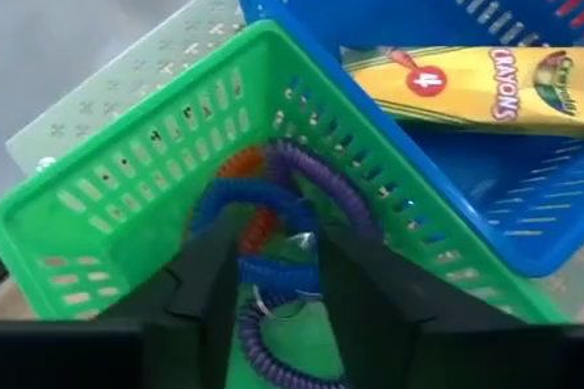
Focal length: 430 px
Facing the lens head-on, would the yellow crayon box at (473, 88) be off to your left or right?
a) left b) right
-> a)
If the camera pans right, will the yellow crayon box at (473, 88) drift toward the middle of the frame?
a) no b) yes
-> b)
